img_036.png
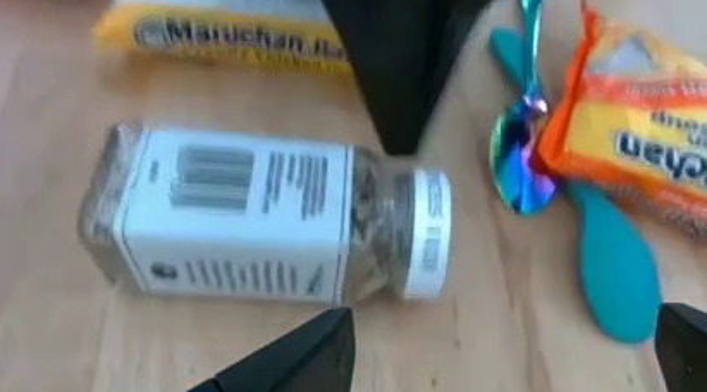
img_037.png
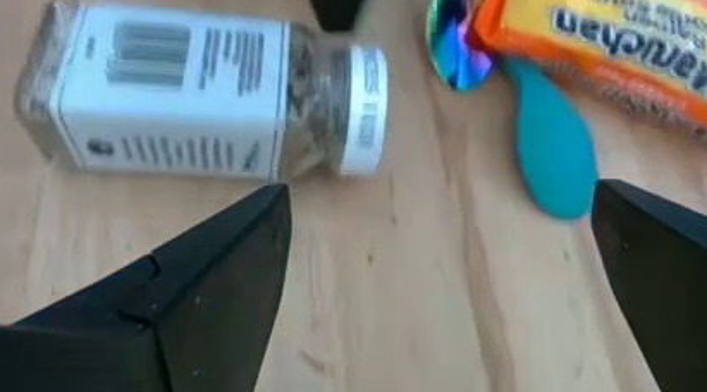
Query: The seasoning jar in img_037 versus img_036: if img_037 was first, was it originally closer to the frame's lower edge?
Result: no
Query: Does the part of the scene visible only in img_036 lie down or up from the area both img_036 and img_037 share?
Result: up
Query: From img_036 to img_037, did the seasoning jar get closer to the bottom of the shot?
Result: no
